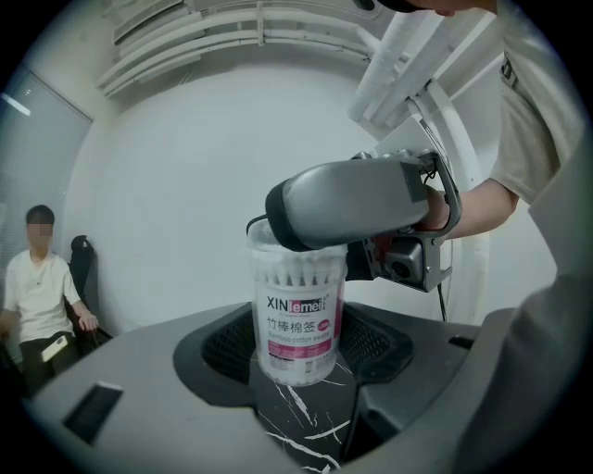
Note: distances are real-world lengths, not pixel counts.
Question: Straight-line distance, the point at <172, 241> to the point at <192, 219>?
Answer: 19.3cm

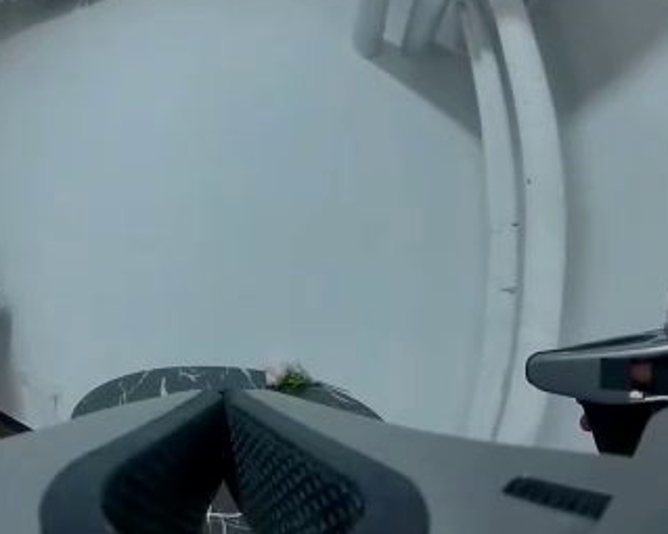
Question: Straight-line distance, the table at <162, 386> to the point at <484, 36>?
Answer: 148.0cm

